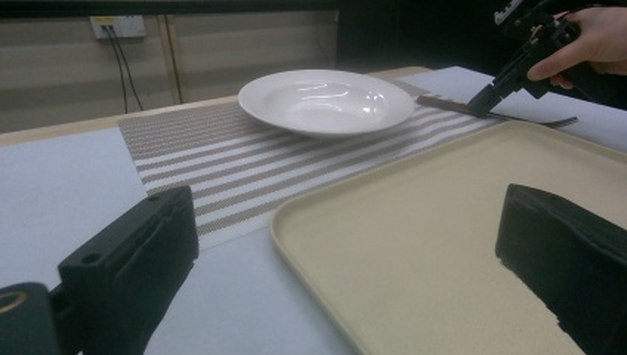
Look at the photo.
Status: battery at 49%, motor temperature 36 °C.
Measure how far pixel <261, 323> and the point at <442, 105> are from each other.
Between pixel <261, 323> and the point at <442, 105>, the distance is 418 mm.

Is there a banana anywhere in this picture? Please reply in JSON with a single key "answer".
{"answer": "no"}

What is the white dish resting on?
The white dish is resting on a striped placemat.

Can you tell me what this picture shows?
A table with a white dish on a striped placemat and a beige tray in front, while a hand holds a black gripper tool at the upper right and dark gripper fingers show at the lower edges.

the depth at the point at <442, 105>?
The distance from the camera to the point at <442, 105> is 479 mm.

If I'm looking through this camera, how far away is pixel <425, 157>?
Pixel <425, 157> lies at roughly 328 mm from the camera.

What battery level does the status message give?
49%

